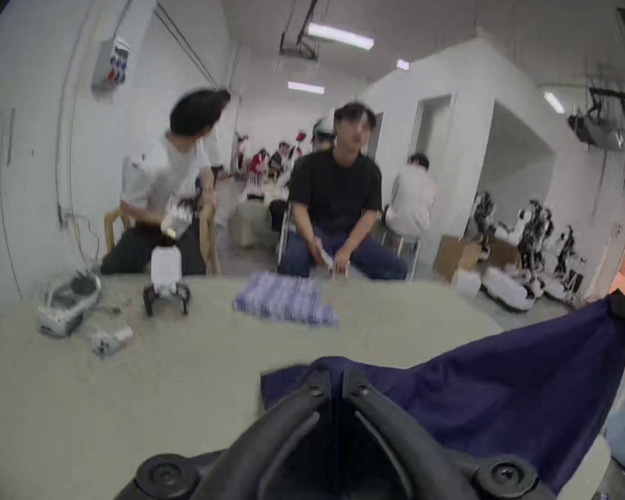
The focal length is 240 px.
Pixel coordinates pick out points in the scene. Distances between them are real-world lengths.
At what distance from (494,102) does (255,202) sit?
3.241m

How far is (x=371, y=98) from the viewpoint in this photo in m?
4.965

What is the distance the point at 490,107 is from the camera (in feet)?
7.066

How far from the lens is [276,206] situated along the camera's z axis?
7.439ft

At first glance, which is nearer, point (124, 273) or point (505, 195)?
point (124, 273)

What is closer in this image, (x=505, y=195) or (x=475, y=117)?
(x=475, y=117)

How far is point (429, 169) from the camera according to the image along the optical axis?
3230 mm

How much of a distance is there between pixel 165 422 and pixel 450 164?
129.74 inches

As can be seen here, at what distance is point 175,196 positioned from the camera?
106.3 cm

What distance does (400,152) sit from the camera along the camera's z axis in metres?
3.707

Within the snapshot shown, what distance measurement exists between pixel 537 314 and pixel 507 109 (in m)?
2.708

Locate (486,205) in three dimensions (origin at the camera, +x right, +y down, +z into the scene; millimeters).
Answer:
(2940, -829, 3426)

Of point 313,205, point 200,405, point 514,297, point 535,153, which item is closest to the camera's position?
point 200,405

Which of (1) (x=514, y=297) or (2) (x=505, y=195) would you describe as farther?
(2) (x=505, y=195)

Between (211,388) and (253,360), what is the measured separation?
5.30 inches

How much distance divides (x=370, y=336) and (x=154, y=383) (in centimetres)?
61.8

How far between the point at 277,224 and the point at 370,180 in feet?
4.163

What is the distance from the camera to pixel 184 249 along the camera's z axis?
3.337 feet

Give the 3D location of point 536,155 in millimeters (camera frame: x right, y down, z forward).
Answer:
(3999, -1897, 2983)

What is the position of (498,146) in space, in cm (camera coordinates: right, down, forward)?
(378.0, -229.6, 383.9)

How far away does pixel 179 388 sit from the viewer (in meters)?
0.437

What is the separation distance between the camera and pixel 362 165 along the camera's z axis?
1237 mm

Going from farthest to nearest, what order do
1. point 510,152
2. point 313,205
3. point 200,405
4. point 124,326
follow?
point 510,152
point 313,205
point 124,326
point 200,405
